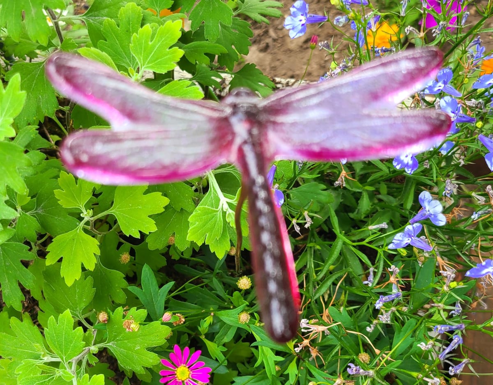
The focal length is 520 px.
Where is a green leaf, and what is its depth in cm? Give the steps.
Pixel: (134, 340)
Opposite edges: (115, 310), (152, 365)
Apparent size = sqrt((152 - 115)**2 + (365 - 310)**2) = 66 px
Real size ~ 3.0 cm
Depth = focal length * real size / apparent size = 520 * 3.0 / 66 = 23.6 cm
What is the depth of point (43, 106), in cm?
25.4
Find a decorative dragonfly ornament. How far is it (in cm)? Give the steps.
Pixel: (249, 143)
Opposite edges: (63, 143), (445, 134)
Apparent size = sqrt((445 - 63)**2 + (143 - 134)**2) = 382 px
Real size ~ 9.9 cm
Depth = focal length * real size / apparent size = 520 * 9.9 / 382 = 13.5 cm
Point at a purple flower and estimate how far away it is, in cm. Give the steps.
Pixel: (410, 238)
Opposite edges: (392, 240), (431, 246)
Apparent size = sqrt((431 - 392)**2 + (246 - 240)**2) = 39 px
Real size ~ 1.7 cm
Depth = focal length * real size / apparent size = 520 * 1.7 / 39 = 22.7 cm
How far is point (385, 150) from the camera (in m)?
0.13
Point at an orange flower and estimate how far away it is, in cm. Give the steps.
Pixel: (382, 35)
Opposite edges: (367, 41), (398, 29)
Apparent size = sqrt((398 - 367)**2 + (41 - 29)**2) = 33 px
Real size ~ 2.3 cm
Depth = focal length * real size / apparent size = 520 * 2.3 / 33 = 36.2 cm
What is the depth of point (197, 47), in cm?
27.9
